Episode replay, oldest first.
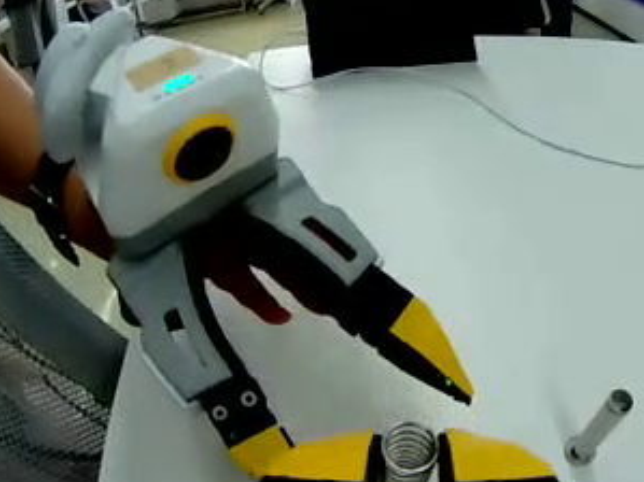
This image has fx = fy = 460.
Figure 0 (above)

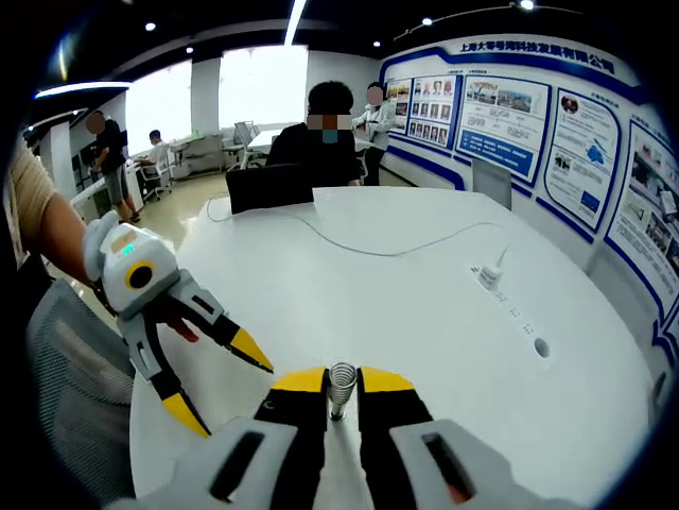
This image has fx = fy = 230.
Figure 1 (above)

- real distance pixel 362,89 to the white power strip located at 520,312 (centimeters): 480.4
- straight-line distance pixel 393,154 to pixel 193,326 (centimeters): 417.1
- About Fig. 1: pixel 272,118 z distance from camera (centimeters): 344.4
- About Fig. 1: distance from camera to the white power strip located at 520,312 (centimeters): 30.4
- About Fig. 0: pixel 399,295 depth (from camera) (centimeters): 18.0
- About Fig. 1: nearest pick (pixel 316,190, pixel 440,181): pixel 316,190
